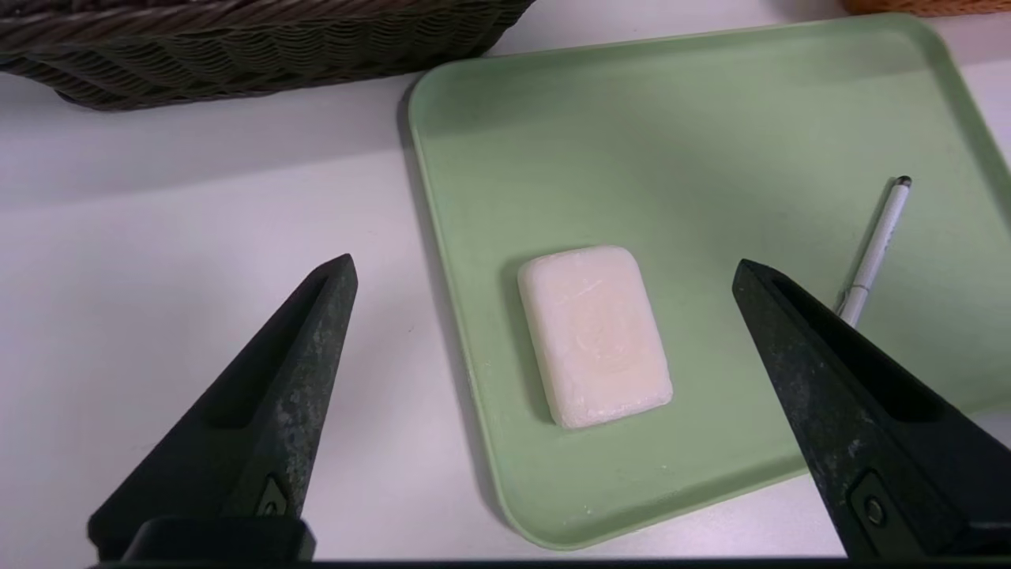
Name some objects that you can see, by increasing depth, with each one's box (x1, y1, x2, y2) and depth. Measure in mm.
1. dark brown wicker basket: [0, 0, 534, 110], 209 mm
2. white soap bar: [518, 246, 673, 428], 247 mm
3. white pen: [840, 175, 911, 328], 296 mm
4. green tray: [409, 15, 1011, 549], 328 mm

